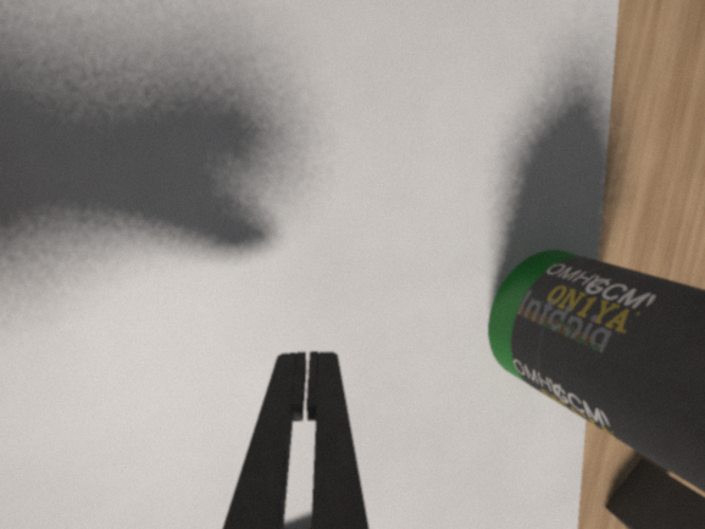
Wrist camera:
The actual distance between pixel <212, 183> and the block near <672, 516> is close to 10.7 inches.
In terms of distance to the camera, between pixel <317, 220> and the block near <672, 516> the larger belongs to the block near <672, 516>.
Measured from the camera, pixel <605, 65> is 8.9 inches away.
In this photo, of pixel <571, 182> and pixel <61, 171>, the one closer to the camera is pixel <61, 171>.
